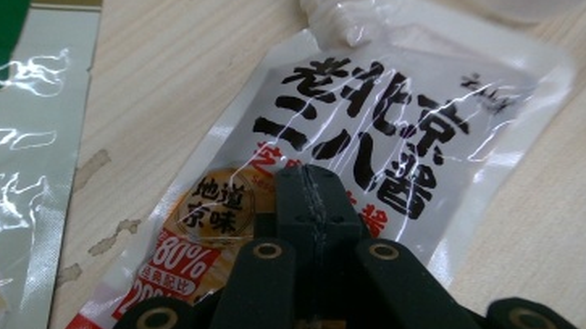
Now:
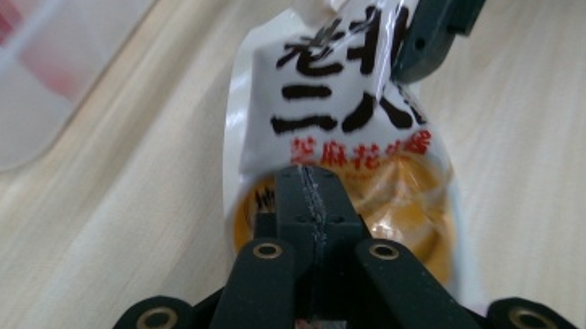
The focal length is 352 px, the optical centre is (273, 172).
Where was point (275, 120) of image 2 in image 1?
moved
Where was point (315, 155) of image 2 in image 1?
moved
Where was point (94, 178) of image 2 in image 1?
[585, 55]
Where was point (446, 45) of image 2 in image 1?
moved
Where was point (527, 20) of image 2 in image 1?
out of view
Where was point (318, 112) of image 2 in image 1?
moved
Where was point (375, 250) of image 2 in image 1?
on the gripper
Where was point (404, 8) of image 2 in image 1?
moved
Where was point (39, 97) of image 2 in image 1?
out of view
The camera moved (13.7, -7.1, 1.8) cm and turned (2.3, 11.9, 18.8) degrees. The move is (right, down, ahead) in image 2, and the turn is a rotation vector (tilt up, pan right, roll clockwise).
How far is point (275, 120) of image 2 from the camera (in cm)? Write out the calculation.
In image 1: it moved, so can't triangulate
Depth by eye ~ 9.1 cm
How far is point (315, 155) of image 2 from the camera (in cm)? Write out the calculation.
In image 1: it moved, so can't triangulate
Depth by eye ~ 9.1 cm
